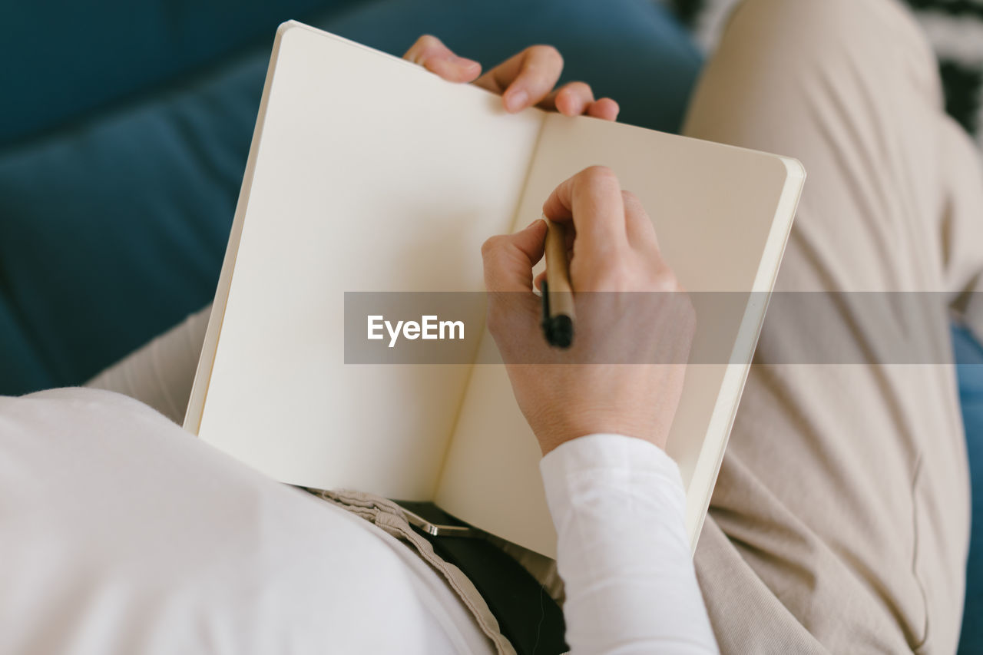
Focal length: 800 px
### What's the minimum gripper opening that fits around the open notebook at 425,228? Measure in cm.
About 28.2 cm

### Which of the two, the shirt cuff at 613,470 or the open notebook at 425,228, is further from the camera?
The open notebook

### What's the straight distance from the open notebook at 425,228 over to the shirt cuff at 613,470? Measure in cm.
About 15.6 cm

